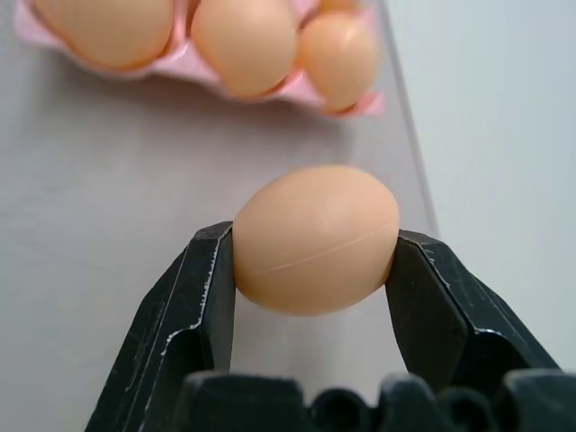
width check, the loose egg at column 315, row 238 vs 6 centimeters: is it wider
no
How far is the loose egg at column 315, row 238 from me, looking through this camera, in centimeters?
8.0 centimeters
